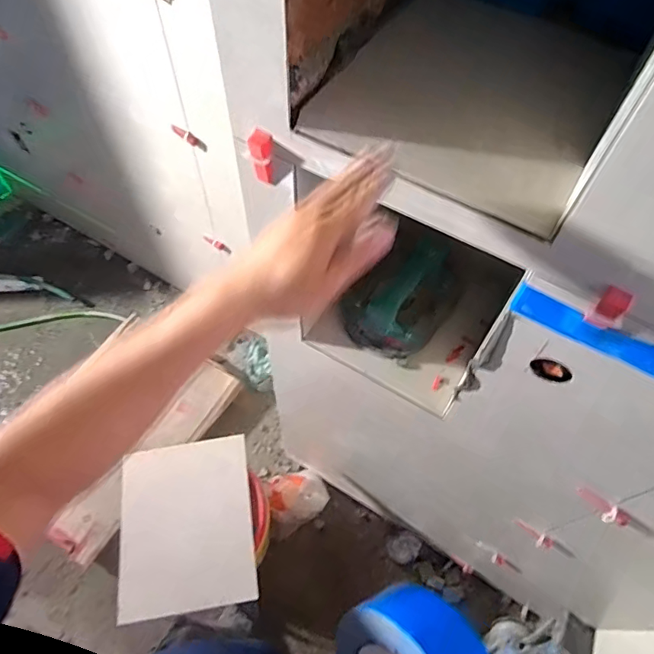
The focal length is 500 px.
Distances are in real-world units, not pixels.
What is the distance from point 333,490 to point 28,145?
149.8 centimetres

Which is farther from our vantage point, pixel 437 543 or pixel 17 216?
pixel 17 216

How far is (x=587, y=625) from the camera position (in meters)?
1.178

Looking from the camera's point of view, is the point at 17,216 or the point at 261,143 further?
the point at 17,216

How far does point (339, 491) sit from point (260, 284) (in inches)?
46.42

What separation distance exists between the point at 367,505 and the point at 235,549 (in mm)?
413

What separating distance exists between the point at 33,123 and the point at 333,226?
5.539 ft

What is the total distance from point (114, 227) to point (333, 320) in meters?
1.318

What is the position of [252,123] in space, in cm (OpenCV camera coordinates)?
(-7.5, -20.5, 50.5)

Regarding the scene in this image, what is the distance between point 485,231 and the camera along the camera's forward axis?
0.450 metres

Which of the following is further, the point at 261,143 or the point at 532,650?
the point at 532,650

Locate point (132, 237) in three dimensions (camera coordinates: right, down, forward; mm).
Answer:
(-726, -334, 1869)

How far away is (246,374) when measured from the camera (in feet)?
5.638

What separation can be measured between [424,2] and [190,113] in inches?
24.22

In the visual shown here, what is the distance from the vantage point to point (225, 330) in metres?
0.386

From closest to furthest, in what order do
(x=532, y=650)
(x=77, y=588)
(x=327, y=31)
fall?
(x=327, y=31), (x=532, y=650), (x=77, y=588)

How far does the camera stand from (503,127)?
0.506 metres

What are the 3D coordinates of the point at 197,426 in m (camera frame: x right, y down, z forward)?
(-0.413, 0.316, 1.592)

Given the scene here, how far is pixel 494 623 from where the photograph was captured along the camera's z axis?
4.411 ft

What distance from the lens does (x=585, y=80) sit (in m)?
0.526

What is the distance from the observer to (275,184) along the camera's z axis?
564mm

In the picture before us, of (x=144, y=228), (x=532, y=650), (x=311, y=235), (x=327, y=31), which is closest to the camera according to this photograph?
(x=311, y=235)

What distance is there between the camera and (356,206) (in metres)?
0.383
